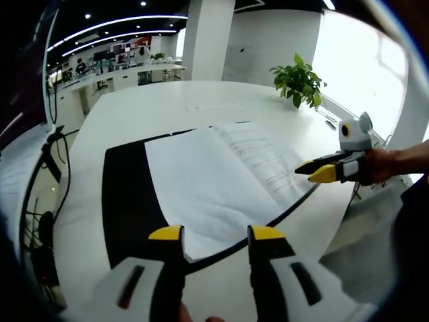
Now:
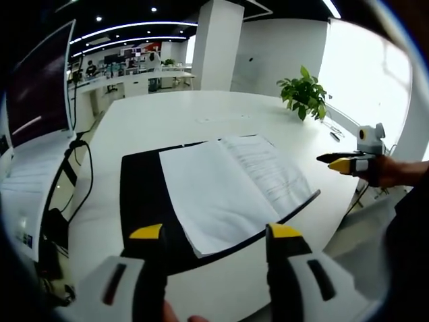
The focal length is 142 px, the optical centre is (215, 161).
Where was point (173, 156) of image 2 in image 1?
[160, 145]
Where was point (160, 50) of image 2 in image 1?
[150, 44]
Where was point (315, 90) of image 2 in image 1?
[309, 77]
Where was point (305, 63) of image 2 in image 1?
[299, 51]
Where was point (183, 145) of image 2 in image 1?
[171, 134]
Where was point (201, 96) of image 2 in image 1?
[191, 86]
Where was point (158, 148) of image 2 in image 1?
[144, 138]
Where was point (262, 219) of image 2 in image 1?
[262, 212]
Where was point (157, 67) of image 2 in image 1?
[147, 61]
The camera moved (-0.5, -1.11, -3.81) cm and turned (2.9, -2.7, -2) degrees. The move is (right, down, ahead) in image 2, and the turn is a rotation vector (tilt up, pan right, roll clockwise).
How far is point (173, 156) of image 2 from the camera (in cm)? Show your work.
In image 1: (160, 145)
Lens distortion: small
Without the rotation = (160, 145) rotated by (-2.9, 2.7, 2) degrees = (168, 151)
Parallax in x = 168 - 173 = -5 px, too small to triangulate
Depth by eye ≈ 37.1 cm
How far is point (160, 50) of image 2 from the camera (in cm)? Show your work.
In image 1: (150, 44)
Lens distortion: too large to triangulate
Depth by eye ≈ 512.8 cm
